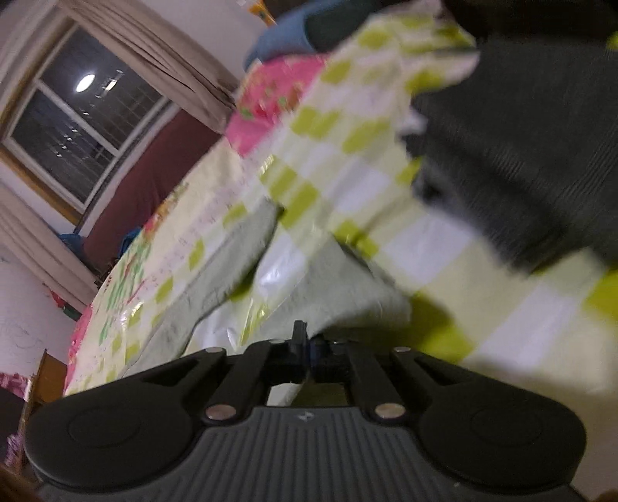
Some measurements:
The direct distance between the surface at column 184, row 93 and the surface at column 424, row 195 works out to 2.10 m.
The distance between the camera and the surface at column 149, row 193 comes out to 1.95 m.
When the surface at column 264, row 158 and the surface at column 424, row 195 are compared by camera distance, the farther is the surface at column 264, row 158.
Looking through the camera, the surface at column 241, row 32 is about 1.63 m away.
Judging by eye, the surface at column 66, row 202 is 1.94 m from the camera.
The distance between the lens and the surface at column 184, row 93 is 1.67 m.
